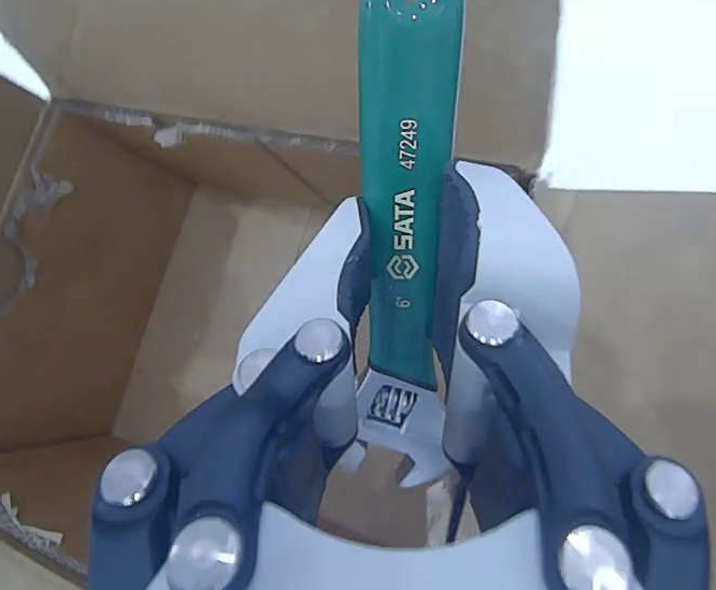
* **the green-handled wrench at pixel (405,90) depth value:** 10.7 cm
* **sensor-to-point at (349,231) distance:** 11.6 cm
* **the point at (306,186) distance to camera:** 35.9 cm
